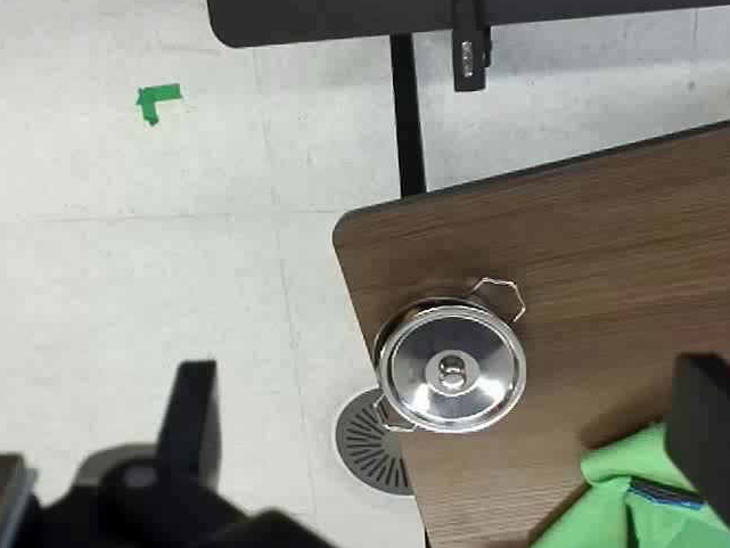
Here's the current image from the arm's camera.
Operator: Give the depth of the lidded metal pot at (453, 368) relative to the camera. Use centimeters. No need to be exact.
Robot: Approximately 59 cm
Operator: At what distance from the camera does the crumpled green cloth at (673, 524) appear (centimeters)? No need to be exact.
Robot: Approximately 62 cm
Operator: Find out if the surface at (114, 135) is farther than 70 cm from the camera
Yes or no?
Robot: Yes
